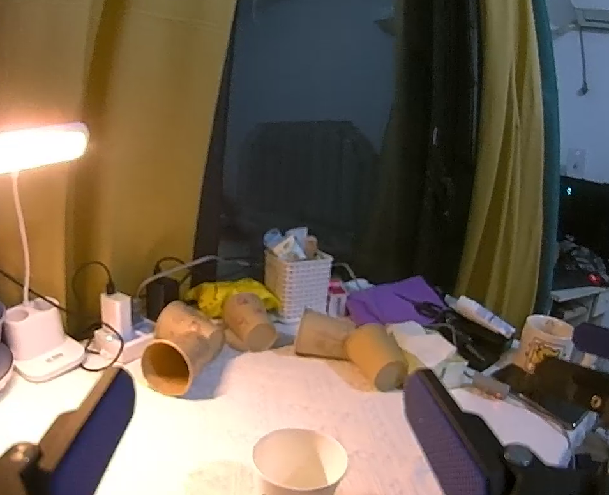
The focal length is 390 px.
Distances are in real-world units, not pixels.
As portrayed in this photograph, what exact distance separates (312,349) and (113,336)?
28.8 centimetres

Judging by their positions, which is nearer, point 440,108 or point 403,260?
point 440,108

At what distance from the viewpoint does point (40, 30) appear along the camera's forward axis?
1.101ft

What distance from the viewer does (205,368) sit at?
50.7 centimetres

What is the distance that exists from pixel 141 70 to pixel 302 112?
0.47 metres

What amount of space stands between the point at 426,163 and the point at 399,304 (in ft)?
2.12

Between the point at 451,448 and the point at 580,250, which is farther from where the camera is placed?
the point at 580,250

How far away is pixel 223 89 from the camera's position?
2.129 ft

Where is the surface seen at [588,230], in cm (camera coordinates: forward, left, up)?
(149.4, -134.9, 10.0)

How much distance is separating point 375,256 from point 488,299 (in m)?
0.40

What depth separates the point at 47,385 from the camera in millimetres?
387

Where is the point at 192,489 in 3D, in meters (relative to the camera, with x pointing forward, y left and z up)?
(0.289, 0.096, -0.215)

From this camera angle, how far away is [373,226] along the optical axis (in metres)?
1.22

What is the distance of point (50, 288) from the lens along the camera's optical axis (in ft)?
1.50

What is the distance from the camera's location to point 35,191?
1.314 feet

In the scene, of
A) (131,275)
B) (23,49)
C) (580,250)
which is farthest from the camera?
(580,250)

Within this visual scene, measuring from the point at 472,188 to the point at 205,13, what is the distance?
0.97 metres

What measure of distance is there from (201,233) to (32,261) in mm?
313

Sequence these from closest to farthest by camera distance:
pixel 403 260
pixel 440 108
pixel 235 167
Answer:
pixel 235 167, pixel 440 108, pixel 403 260

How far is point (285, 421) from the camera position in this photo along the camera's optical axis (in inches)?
16.19

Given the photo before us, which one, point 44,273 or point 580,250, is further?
point 580,250

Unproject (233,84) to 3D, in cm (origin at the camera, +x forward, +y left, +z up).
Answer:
(73.5, 13.6, 33.1)

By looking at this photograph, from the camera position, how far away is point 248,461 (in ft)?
1.11
